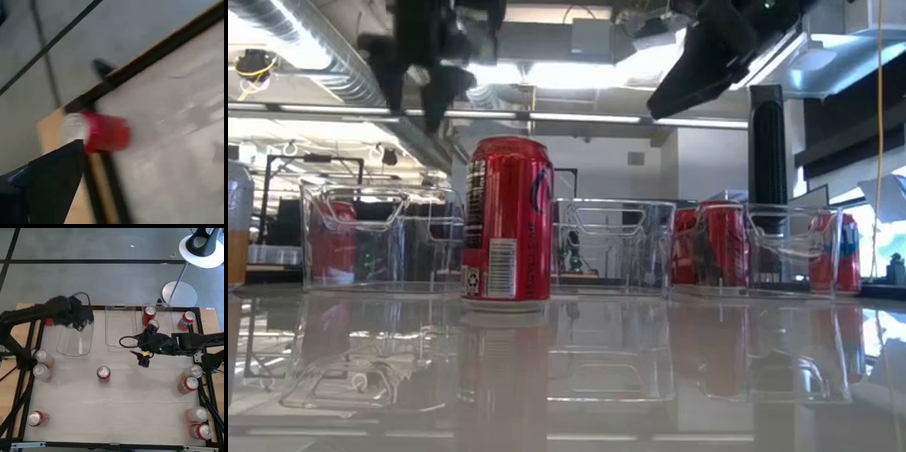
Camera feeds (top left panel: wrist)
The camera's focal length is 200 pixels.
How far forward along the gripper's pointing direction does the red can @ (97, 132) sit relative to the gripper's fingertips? 0.173 m.
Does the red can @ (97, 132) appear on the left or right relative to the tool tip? Left.
